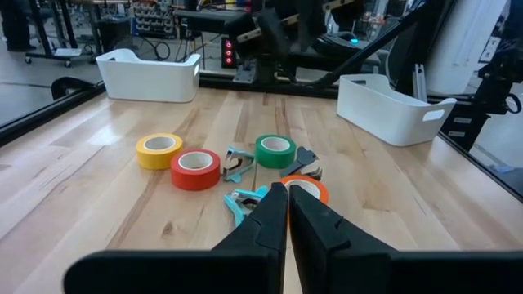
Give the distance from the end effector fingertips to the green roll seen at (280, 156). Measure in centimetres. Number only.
21.1

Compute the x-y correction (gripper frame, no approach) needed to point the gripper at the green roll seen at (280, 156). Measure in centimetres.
right by 0.9 and down by 6.2

